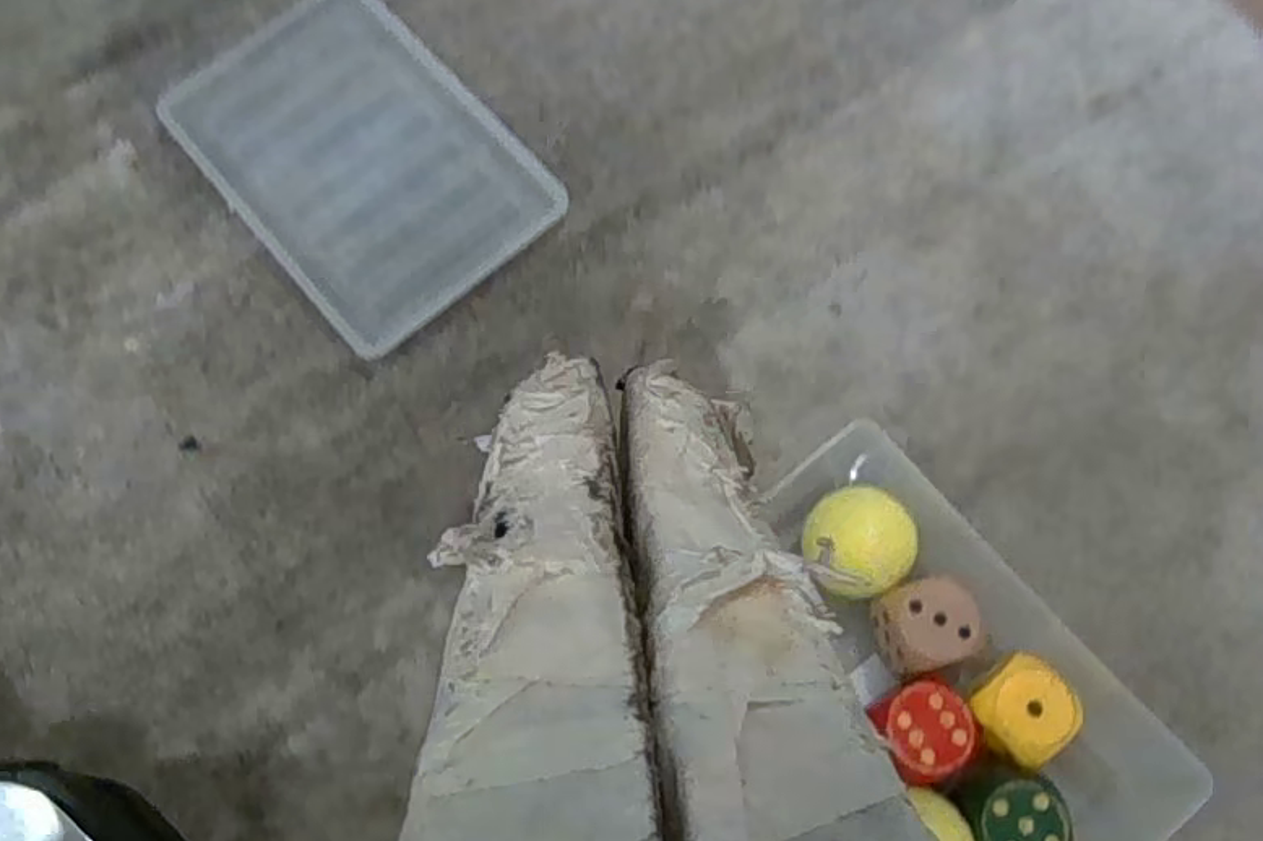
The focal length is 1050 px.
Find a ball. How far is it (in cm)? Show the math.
Pixel: (861, 541)
Edge pixels: (832, 492), (887, 589)
Size in the image = √((887 − 832)² + (589 − 492)²) = 112 px
Physical size ≈ 6.3 cm
Distance from the camera = focal length × physical size / size in the image = 1050 × 6.3 / 112 = 59.1 cm
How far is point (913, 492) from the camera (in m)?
0.60
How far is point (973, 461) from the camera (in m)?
0.66
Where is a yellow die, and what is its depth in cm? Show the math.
Pixel: (1026, 707)
Edge pixels: (989, 675), (1062, 748)
Size in the image = √((1062 − 989)² + (748 − 675)²) = 103 px
Physical size ≈ 5.3 cm
Distance from the camera = focal length × physical size / size in the image = 1050 × 5.3 / 103 = 54.0 cm
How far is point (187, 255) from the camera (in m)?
0.74
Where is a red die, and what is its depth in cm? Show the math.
Pixel: (926, 723)
Edge pixels: (905, 685), (952, 777)
Size in the image = √((952 − 905)² + (777 − 685)²) = 103 px
Physical size ≈ 5.4 cm
Distance from the camera = focal length × physical size / size in the image = 1050 × 5.4 / 103 = 55.0 cm
